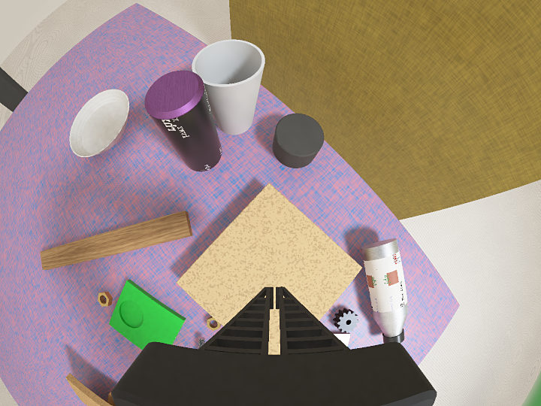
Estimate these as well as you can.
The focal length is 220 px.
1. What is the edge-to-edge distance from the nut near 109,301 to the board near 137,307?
1 cm
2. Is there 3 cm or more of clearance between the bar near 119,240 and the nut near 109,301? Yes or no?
yes
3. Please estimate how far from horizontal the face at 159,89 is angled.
0 deg
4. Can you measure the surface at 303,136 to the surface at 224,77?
12 cm
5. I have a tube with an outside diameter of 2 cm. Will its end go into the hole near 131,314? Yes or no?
yes
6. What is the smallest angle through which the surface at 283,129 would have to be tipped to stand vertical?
90 deg
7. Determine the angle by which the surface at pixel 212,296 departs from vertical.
90 deg
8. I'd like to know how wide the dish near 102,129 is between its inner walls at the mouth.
12 cm
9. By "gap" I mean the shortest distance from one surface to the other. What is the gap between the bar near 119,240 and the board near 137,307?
4 cm
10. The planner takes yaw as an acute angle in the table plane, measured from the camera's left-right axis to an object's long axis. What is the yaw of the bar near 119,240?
15 deg
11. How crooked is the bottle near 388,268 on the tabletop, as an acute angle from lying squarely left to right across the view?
77 deg
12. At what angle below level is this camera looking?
78 deg
